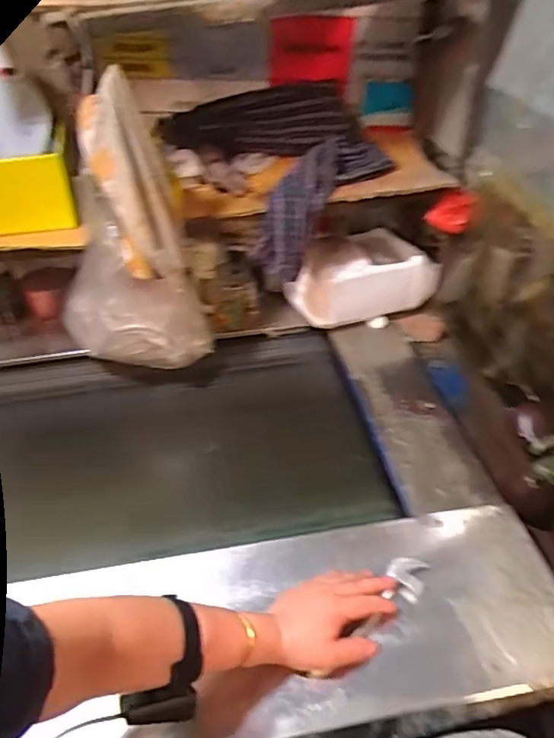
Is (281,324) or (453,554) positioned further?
(281,324)

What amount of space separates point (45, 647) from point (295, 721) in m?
0.30

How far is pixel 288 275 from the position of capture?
0.96m

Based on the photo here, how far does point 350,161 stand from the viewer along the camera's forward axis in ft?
3.29

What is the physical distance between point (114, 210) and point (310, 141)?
410 millimetres

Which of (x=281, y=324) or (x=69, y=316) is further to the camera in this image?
(x=281, y=324)

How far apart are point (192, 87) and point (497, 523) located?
33.41 inches

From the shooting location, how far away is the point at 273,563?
0.71 meters

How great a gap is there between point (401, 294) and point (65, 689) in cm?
88.2

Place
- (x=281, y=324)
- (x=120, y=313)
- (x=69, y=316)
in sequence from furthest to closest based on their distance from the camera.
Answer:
(x=281, y=324)
(x=69, y=316)
(x=120, y=313)

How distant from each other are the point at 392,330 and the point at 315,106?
0.44 metres

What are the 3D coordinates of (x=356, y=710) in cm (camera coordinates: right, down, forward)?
(8.2, 35.0, 59.0)

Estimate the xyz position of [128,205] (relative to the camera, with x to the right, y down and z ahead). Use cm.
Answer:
(-20.0, -22.1, 77.9)

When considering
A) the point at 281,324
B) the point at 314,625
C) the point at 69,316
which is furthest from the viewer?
the point at 281,324

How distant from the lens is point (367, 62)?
104.7 cm

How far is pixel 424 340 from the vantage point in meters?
1.18

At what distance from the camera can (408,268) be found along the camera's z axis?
109.7cm

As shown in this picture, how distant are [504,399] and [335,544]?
0.51 metres

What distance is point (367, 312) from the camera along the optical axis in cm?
111.8

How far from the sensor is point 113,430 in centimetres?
97.0

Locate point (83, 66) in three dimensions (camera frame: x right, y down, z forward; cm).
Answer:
(-23.9, -37.3, 71.0)

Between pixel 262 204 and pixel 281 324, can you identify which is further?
pixel 281 324

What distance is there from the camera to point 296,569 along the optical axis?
0.71m
